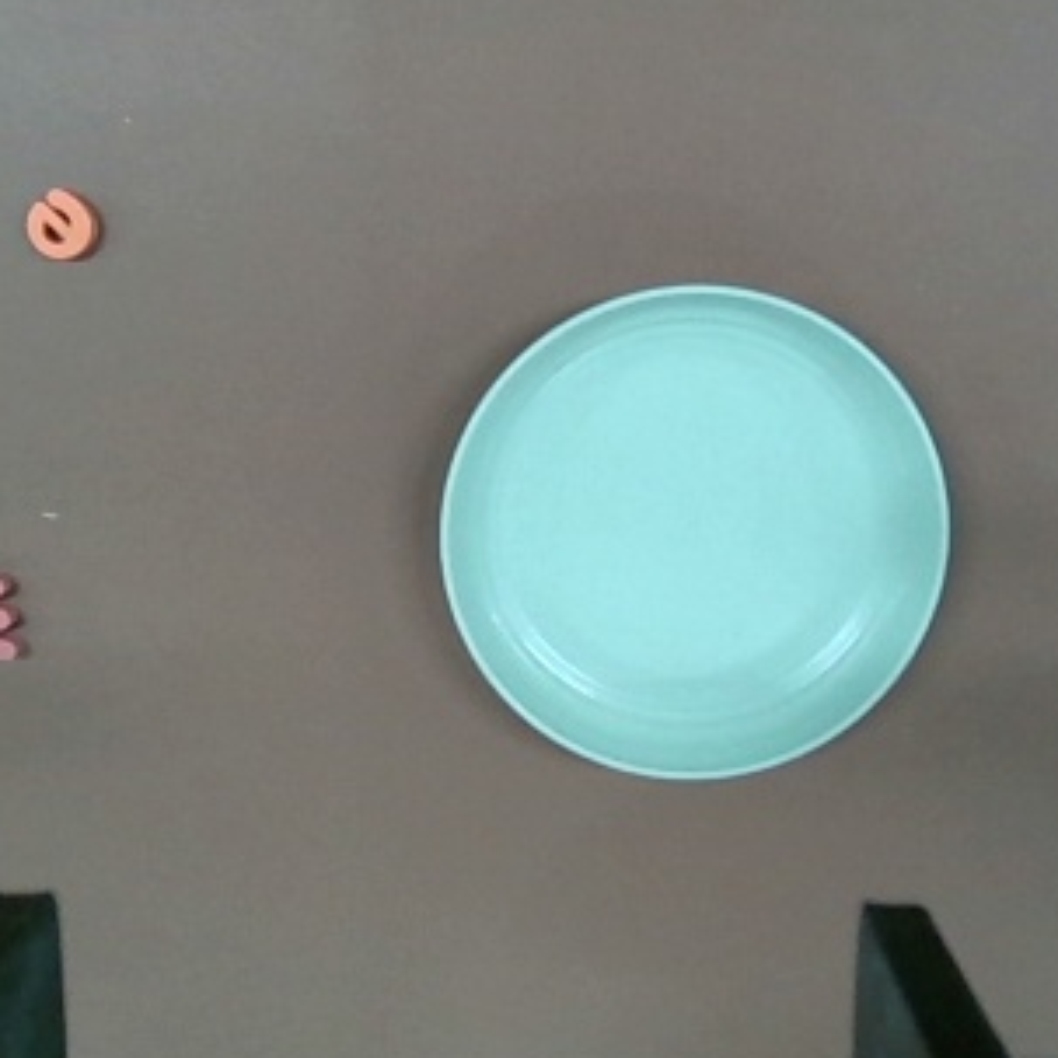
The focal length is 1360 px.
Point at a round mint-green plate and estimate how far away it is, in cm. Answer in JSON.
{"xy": [696, 497], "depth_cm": 54.5}
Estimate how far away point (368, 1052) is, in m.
0.597
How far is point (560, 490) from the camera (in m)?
0.543
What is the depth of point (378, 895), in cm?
58.3
